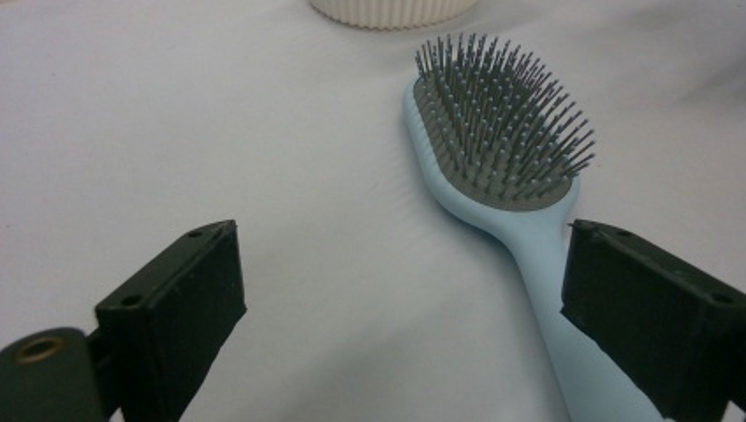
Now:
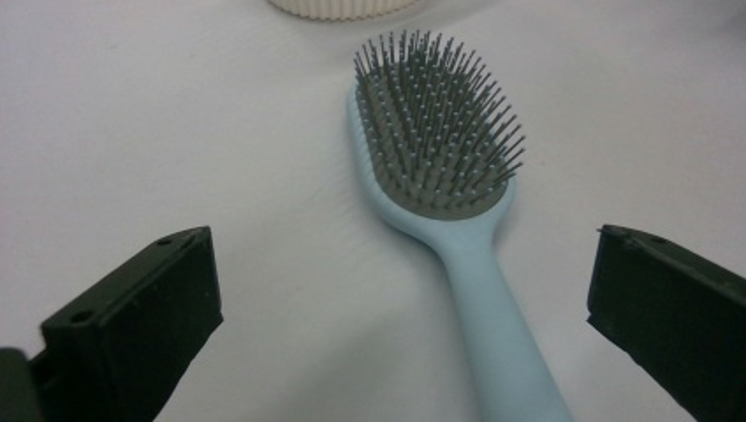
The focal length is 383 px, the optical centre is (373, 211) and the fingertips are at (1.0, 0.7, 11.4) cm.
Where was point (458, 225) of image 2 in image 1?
[527, 217]
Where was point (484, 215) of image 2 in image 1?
[553, 207]
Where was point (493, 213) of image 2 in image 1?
[562, 206]
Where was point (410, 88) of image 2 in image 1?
[477, 82]
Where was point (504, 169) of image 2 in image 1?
[576, 160]
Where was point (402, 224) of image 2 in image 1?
[468, 214]
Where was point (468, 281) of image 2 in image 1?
[539, 272]
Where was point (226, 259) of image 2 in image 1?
[287, 246]
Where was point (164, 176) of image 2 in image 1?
[223, 166]
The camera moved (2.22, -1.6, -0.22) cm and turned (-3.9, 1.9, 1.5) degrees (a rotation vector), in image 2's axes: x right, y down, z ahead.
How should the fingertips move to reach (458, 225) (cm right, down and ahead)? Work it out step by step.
In image 1: (527, 217)
Lens distortion: small
With the camera's turn undone = (527, 217) rotated by (3.9, -1.9, -1.5) degrees = (512, 187)
Shift in x = 512 − 458 = 54 px
Pixels from centre = 512 − 373 = 139 px
Depth = (focal length × move right − pixels from centre × move ahead) ÷ shift = (383 × 2.22 − 139 × (-0.22)) ÷ 54 = (850.26 − (-30.58)) ÷ 54 = 880.84 ÷ 54 = 16.3 cm
Right of the camera = (x − centre x) × depth ÷ focal length = (458 − 373) × 16.3 ÷ 383 = 3.6 cm
Down from the camera = (y − centre y) × depth ÷ focal length = (225 − 211) × 16.3 ÷ 383 = 0.6 cm
Offset = (right, down, depth) − fingertips = (3.6, 0.6, 16.3) − (1.0, 0.7, 11.4) = (2.6, -0.1, 4.9) cm
Between the fingers? no
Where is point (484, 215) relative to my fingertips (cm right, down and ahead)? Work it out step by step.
In image 1: (553, 207)
Lens distortion: small
With the camera's turn undone = (553, 207) rotated by (3.9, -1.9, -1.5) degrees = (538, 177)
Shift in x = 538 − 484 = 54 px
Pixels from centre = 538 − 373 = 165 px
Depth = (focal length × move right − pixels from centre × move ahead) ÷ shift = (383 × 2.22 − 165 × (-0.22)) ÷ 54 = (850.26 − (-36.3)) ÷ 54 = 886.56 ÷ 54 = 16.4 cm
Right of the camera = (x − centre x) × depth ÷ focal length = (484 − 373) × 16.4 ÷ 383 = 4.8 cm
Down from the camera = (y − centre y) × depth ÷ focal length = (215 − 211) × 16.4 ÷ 383 = 0.2 cm
Offset = (right, down, depth) − fingertips = (4.8, 0.2, 16.4) − (1.0, 0.7, 11.4) = (3.8, -0.5, 5.0) cm
Between the fingers? no
